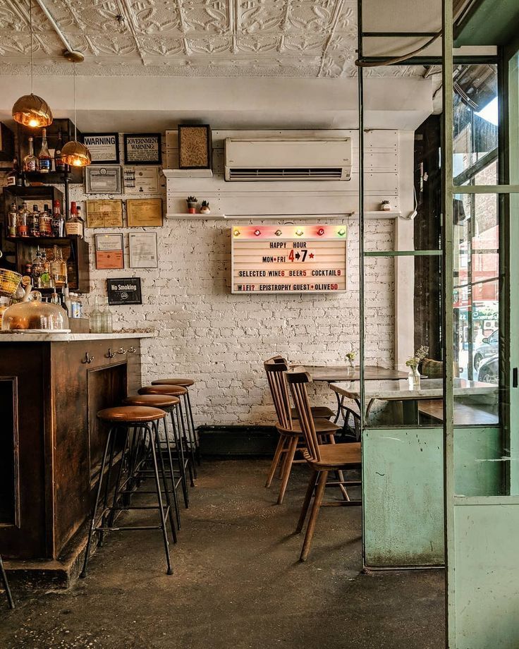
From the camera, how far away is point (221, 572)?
8.09 feet

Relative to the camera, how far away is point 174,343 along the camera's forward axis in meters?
5.02

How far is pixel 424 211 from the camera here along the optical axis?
16.0 feet

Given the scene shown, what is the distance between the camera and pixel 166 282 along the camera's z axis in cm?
502

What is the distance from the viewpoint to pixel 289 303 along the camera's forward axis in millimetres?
5035

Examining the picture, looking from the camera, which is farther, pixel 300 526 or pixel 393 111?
pixel 393 111

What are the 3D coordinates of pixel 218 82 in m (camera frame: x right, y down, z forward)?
(-0.38, -2.23, 4.57)

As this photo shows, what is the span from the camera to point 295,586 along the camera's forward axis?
7.58 feet

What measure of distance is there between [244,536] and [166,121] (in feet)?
12.4

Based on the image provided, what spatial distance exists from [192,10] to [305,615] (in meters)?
3.96

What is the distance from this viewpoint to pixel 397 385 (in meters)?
2.71

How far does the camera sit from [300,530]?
295 cm

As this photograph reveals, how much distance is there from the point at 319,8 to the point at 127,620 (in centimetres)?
405

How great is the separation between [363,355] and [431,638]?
1252mm

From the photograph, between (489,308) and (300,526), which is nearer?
(489,308)

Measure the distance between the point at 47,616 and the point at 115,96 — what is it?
163 inches

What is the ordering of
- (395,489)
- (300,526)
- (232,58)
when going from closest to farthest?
(395,489)
(300,526)
(232,58)

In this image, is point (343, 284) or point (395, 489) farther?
point (343, 284)

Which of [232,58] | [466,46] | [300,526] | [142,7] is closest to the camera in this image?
[466,46]

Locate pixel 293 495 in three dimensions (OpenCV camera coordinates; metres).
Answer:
(0.25, 1.25, 3.62)

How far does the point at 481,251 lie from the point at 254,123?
12.1 ft

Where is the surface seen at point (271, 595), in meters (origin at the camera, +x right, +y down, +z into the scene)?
(0.06, 1.22, 2.24)

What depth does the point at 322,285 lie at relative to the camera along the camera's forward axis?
4902 millimetres
